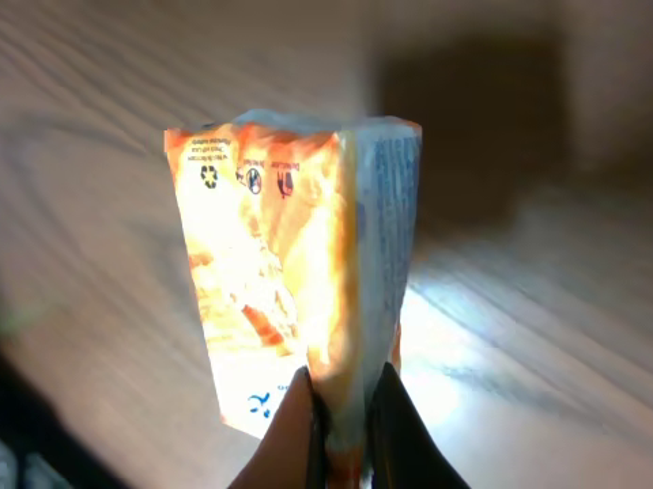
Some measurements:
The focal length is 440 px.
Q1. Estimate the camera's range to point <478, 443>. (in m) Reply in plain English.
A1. Point <478, 443> has a depth from the camera of 0.150m.

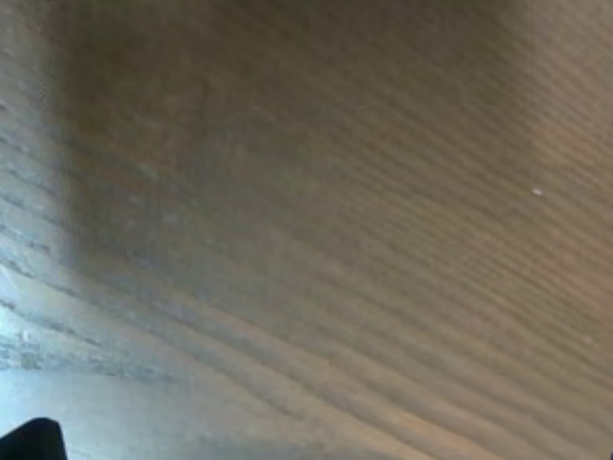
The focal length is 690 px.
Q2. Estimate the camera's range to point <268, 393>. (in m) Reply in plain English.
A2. Point <268, 393> has a depth from the camera of 0.210m.

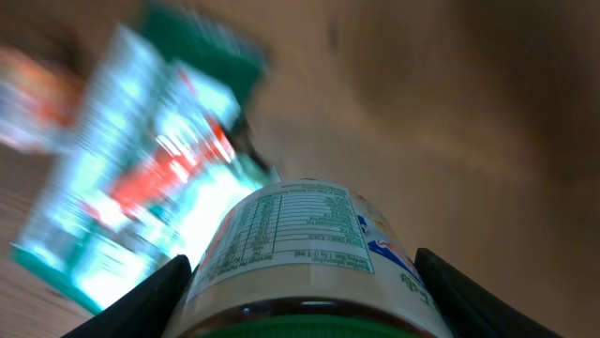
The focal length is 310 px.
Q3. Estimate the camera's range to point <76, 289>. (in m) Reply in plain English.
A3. Point <76, 289> has a depth from the camera of 0.306m.

